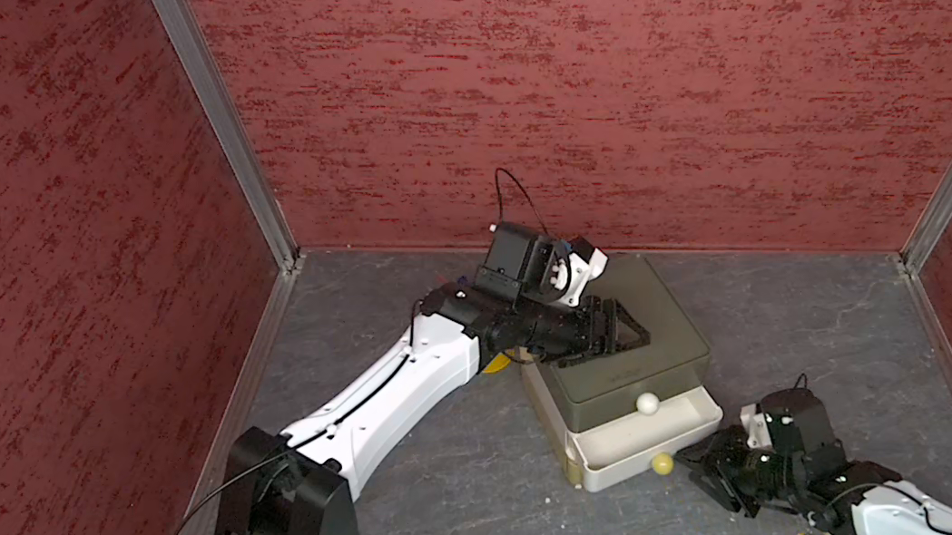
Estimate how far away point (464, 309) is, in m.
0.614
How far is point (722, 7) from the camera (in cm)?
90.6
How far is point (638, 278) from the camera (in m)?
0.923
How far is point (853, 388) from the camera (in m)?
1.053
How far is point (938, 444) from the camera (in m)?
0.995
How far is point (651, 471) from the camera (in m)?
0.851
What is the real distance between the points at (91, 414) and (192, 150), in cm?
41.7
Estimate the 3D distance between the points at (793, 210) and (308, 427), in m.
0.964
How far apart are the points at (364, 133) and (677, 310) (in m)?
0.589
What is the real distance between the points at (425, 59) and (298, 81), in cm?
20.3
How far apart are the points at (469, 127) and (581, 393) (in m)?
0.513
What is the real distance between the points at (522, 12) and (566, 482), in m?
0.662
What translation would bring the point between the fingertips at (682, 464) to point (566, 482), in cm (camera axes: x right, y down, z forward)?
-15.4, 4.0, 6.3
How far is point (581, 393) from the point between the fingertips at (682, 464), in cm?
19.4
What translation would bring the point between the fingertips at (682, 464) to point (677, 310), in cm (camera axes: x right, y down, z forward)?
-0.5, -20.6, 0.4
